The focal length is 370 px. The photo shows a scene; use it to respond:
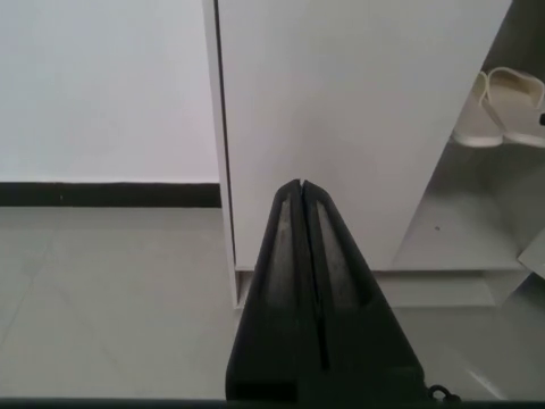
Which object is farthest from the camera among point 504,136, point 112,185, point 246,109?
point 112,185

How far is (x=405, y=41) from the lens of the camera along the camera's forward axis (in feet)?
0.843

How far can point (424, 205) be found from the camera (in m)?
0.545

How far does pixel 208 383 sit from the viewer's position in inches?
18.79

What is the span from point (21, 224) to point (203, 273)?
0.332 m

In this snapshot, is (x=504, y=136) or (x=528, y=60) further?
(x=528, y=60)

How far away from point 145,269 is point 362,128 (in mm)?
418

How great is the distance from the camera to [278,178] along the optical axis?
13.61 inches

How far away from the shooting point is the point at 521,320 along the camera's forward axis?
55.5cm

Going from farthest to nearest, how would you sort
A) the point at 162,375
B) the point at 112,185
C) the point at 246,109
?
1. the point at 112,185
2. the point at 162,375
3. the point at 246,109

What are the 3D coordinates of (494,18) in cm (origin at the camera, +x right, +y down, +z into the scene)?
(15.1, -12.6, 24.8)

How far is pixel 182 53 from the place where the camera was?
472 millimetres

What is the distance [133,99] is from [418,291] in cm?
51.3

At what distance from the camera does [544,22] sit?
0.455 m

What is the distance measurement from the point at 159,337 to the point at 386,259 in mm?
328

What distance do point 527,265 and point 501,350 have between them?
14.0 cm

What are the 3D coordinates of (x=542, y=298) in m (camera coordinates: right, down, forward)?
(0.431, 0.150, 0.577)

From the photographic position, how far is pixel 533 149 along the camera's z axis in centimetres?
46.9

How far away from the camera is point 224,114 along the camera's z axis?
295 millimetres

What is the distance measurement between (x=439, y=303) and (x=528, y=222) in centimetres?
17.4

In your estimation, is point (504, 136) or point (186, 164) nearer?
point (504, 136)

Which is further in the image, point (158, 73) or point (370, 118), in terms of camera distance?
point (158, 73)

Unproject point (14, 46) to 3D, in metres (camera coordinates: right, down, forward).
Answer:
(-0.328, -0.201, 0.460)
